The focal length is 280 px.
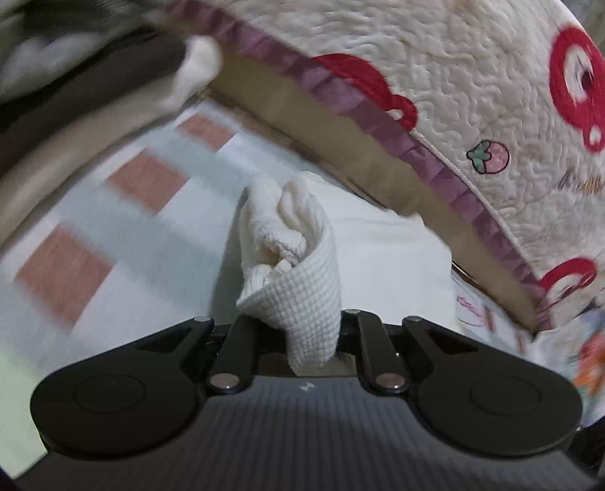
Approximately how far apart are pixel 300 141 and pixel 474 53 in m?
0.32

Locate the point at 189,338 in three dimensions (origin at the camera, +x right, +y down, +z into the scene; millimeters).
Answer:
(-36, 33, 79)

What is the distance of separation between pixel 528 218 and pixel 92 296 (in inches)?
25.59

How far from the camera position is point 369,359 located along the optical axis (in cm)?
7.0

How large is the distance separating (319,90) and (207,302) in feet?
1.05

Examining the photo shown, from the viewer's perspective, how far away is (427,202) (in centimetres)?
46.6

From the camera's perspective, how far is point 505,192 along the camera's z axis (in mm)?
407

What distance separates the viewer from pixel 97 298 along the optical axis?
0.545 feet

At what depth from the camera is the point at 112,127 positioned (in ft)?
0.70

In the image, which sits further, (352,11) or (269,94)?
(269,94)

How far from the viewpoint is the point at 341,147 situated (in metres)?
0.45

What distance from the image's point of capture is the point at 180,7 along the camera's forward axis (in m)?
0.32

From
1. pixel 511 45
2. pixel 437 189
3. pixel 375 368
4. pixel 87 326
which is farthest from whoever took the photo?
pixel 437 189

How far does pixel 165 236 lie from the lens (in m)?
0.23

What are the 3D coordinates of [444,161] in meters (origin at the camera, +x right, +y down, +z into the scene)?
(0.226, -0.118, 0.408)

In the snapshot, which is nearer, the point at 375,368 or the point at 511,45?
the point at 375,368

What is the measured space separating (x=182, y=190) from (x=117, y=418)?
26.4 cm

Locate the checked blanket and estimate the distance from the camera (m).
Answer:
(125, 212), 0.221 m
